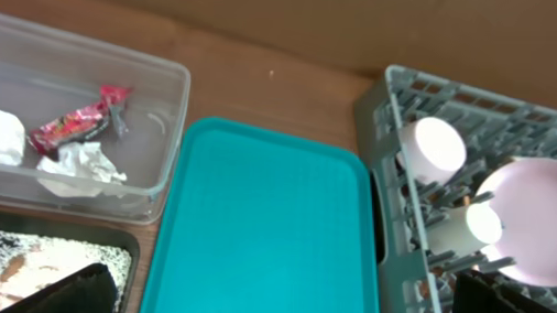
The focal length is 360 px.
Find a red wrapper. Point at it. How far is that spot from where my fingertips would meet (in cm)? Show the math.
Where the fingertips would meet: pixel (281, 283), depth ~ 9.5 cm
Red wrapper: pixel (84, 122), depth ~ 44.8 cm
Ahead = object depth - fingertip depth = 44.8 - 9.5 = 35.3 cm
Right of the fingertips ~ -25.2 cm
Down from the fingertips ~ -7.6 cm
Total distance = sqrt(ahead**2 + right**2 + down**2) = sqrt(35.3**2 + (-25.2)**2 + (-7.6)**2) = 44.0 cm
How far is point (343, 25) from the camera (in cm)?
63.9
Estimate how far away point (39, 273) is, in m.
0.377
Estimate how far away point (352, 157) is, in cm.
59.8
